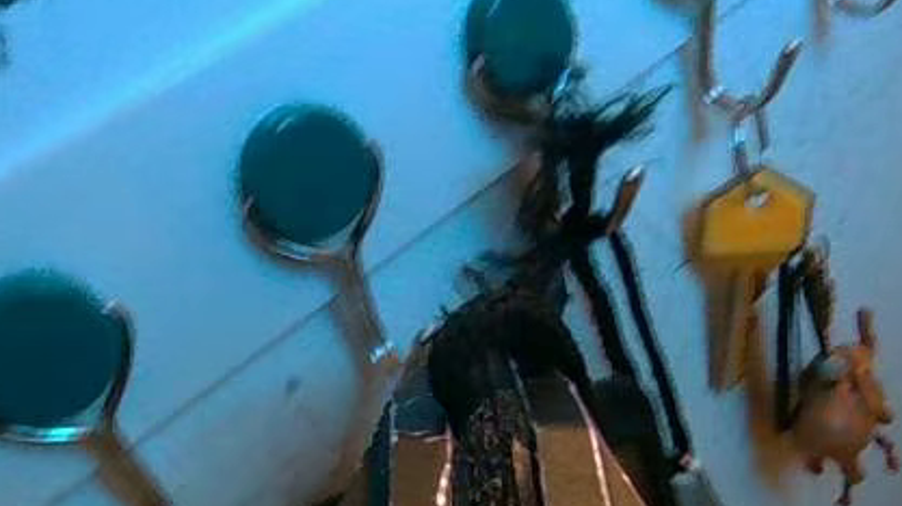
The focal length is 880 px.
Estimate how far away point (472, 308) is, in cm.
10.0
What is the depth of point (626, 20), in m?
0.154
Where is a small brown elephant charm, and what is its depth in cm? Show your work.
Pixel: (842, 411)
Edges: (795, 421), (888, 401)
Size in pixels = √((888 - 795)² + (421 - 401)²) = 95 px
Real size ≈ 2.2 cm
Distance from the camera = focal length × real size / size in pixels = 880 × 2.2 / 95 = 20.4 cm
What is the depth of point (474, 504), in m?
0.077
